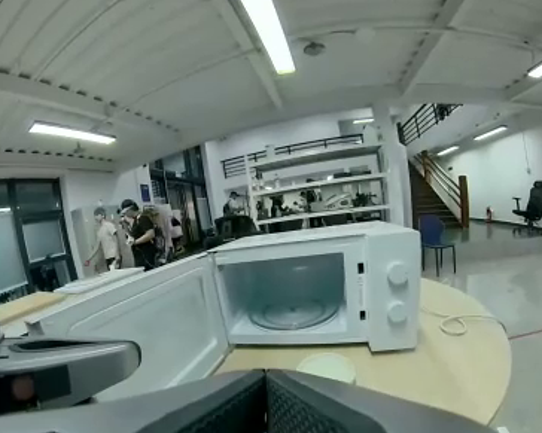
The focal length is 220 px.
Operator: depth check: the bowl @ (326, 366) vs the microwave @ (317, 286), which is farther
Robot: The microwave is the more distant one.
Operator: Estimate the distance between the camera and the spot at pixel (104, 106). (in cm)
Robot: I'd estimate 244.3 cm.
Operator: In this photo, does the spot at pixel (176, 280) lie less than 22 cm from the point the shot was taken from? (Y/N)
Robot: N
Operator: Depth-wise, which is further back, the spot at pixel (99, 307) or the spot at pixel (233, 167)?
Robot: The spot at pixel (233, 167) sits farther back.
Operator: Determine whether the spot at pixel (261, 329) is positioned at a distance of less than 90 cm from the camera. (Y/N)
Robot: Y
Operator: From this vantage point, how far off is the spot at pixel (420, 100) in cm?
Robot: Depth: 311.9 cm.
